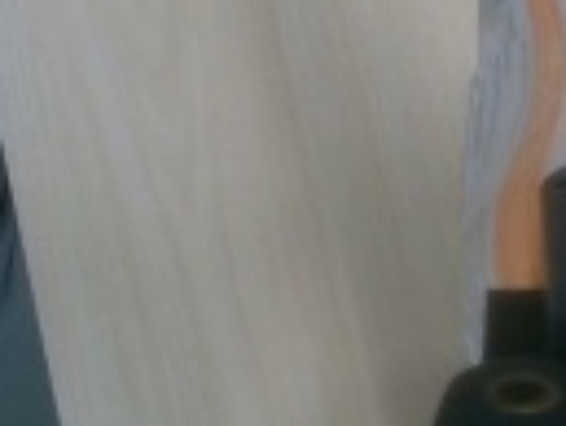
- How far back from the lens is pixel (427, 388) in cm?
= 34.4
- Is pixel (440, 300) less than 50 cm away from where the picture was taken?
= yes
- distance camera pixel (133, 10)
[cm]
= 38.0
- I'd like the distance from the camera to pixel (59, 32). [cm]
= 38.5
